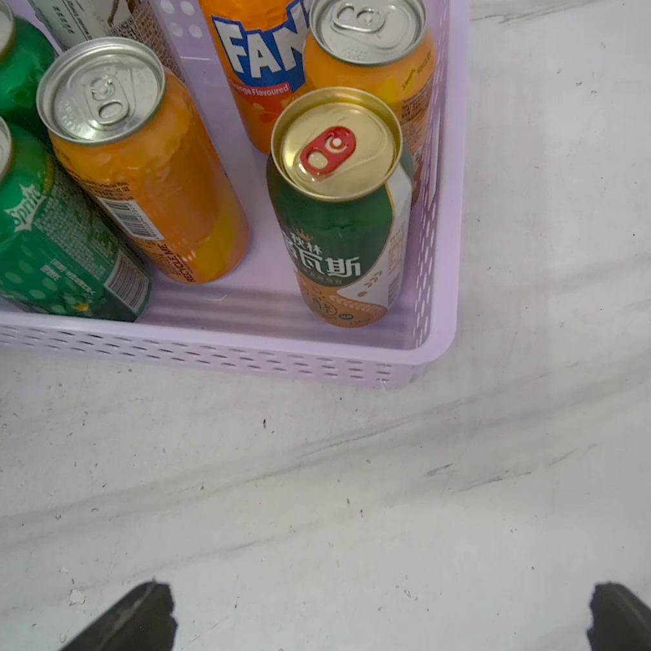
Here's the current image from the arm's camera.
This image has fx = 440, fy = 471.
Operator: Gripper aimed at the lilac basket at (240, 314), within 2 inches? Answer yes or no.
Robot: no
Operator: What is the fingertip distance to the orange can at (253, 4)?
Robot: approx. 25.2 centimetres
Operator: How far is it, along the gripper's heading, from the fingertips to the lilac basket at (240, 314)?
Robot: approx. 20.1 centimetres
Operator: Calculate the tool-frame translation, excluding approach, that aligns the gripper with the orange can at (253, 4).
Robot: 6.6 centimetres left; 13.8 centimetres up
